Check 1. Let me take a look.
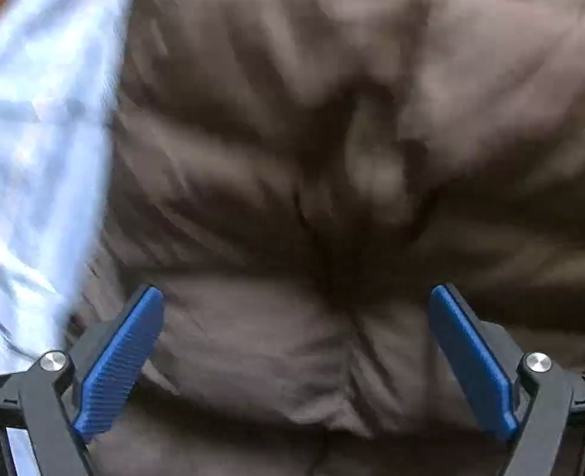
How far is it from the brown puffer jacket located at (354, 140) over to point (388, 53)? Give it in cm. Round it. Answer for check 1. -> 5 cm
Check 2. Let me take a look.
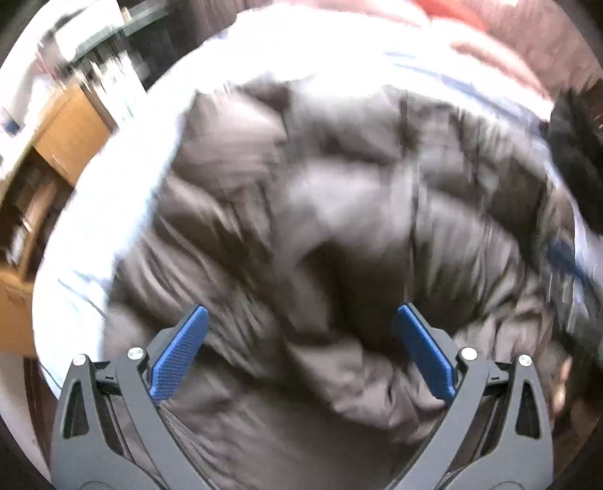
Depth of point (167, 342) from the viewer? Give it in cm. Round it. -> 8 cm
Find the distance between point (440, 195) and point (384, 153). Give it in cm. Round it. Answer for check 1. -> 3 cm
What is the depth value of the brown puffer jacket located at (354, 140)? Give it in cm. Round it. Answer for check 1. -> 16 cm
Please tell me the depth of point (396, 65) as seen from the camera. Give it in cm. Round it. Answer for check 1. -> 15 cm
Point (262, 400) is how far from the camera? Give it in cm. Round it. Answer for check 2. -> 18 cm
